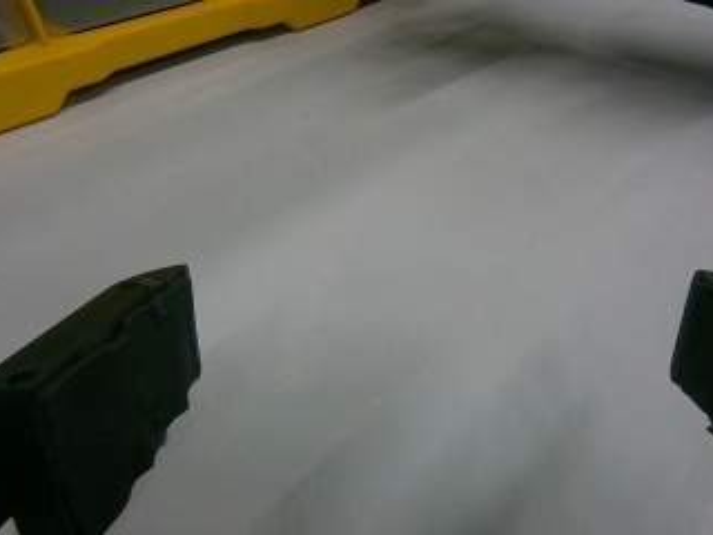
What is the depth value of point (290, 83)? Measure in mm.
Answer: 256
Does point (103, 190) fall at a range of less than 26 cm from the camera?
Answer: Yes.
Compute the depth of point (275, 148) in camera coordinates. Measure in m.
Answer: 0.217
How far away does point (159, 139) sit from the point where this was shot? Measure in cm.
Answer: 21.9
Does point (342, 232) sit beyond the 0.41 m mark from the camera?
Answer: No.
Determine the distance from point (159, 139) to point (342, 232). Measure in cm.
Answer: 9.9
